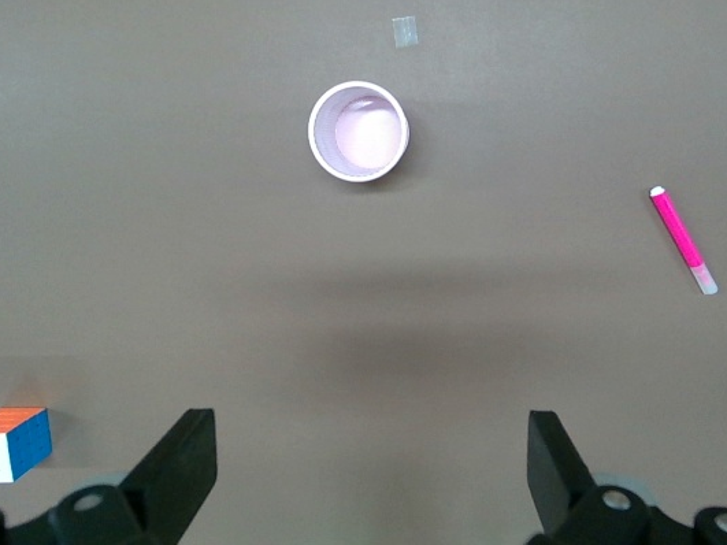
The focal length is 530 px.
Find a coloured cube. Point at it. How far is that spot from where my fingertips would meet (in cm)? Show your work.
Where the fingertips would meet: at (373, 423), depth ≈ 16.4 cm
Coloured cube: at (4, 444), depth ≈ 59.1 cm
Forward = object depth − fingertip depth = 59.1 − 16.4 = 42.7 cm
Right of the fingertips ≈ -44.1 cm
Down from the fingertips ≈ 18.7 cm
Distance = √(forward² + right² + down²) = √(42.7² + (-44.1)² + 18.7²) = 64.2 cm
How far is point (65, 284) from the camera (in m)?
0.622
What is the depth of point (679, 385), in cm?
59.9
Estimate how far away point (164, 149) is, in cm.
59.2
